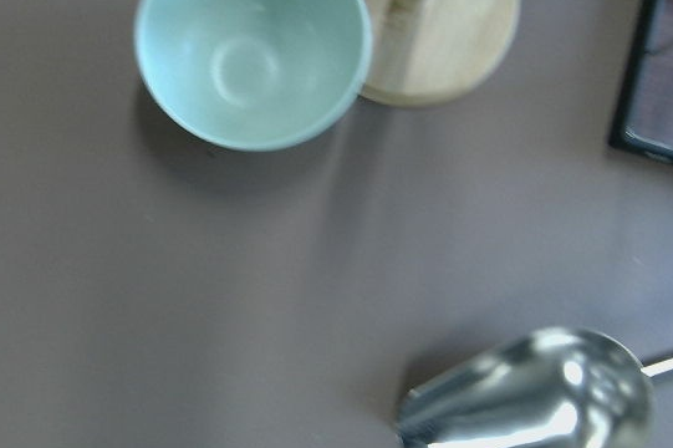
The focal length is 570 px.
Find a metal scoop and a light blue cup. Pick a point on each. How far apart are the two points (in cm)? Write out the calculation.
Metal scoop: at (547, 411), depth ≈ 35.7 cm
Light blue cup: at (254, 34), depth ≈ 38.1 cm
Gap in the image plane ≈ 30.4 cm
Depth gap = 38.1 - 35.7 = 2.4 cm
Total distance = √(gap in the image plane² + depth gap²) = √(30.4² + 2.4²) = 30.5 cm
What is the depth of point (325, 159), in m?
0.387
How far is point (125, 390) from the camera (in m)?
0.369
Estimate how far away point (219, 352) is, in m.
0.374
